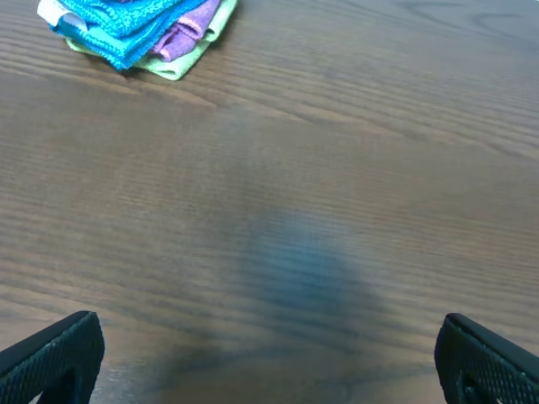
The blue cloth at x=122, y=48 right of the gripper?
no
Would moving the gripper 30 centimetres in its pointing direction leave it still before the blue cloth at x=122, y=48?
no
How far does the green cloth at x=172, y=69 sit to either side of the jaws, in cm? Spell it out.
eight centimetres to the left
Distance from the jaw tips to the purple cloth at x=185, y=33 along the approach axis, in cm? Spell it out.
twenty-five centimetres
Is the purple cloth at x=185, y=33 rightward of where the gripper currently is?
no
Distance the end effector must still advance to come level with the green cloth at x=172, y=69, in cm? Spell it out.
twenty-four centimetres
